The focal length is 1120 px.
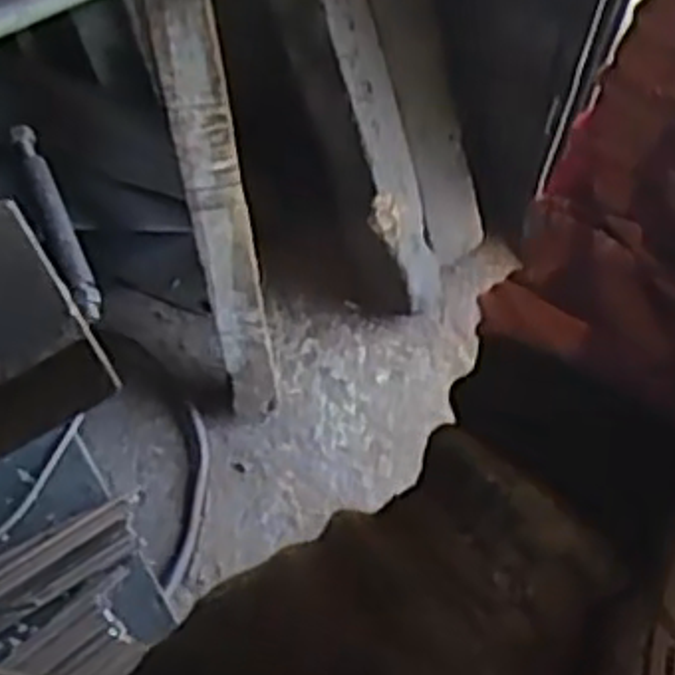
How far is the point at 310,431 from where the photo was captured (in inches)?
51.58

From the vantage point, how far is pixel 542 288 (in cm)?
30.3

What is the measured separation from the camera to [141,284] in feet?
4.42

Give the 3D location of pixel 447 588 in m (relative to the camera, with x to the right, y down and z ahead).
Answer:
(0.026, 0.060, 0.269)

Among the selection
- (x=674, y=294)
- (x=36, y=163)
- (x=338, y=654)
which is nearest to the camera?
(x=338, y=654)

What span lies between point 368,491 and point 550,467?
1.00 meters

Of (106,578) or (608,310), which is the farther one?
(106,578)

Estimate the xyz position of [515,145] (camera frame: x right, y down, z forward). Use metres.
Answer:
(0.204, -0.221, 1.280)

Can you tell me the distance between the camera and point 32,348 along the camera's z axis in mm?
294

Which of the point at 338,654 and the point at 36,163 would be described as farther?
the point at 36,163

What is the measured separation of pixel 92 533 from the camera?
2.892 feet

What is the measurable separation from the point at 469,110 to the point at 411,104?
67 mm

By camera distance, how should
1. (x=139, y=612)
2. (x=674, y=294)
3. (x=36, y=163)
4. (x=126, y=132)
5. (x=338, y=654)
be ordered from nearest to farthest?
(x=338, y=654) → (x=674, y=294) → (x=139, y=612) → (x=36, y=163) → (x=126, y=132)

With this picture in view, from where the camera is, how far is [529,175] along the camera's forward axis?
4.309 feet

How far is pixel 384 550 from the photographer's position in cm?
27.3

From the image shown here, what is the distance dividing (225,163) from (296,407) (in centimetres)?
34.4

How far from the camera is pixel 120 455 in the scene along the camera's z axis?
129.3cm

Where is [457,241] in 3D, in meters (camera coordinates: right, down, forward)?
(0.147, -0.119, 1.370)

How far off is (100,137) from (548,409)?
983 mm

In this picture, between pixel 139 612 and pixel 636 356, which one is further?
pixel 139 612

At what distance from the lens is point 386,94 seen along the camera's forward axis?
43.76 inches

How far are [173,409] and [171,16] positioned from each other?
1.656ft

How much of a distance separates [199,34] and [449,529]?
0.81 m
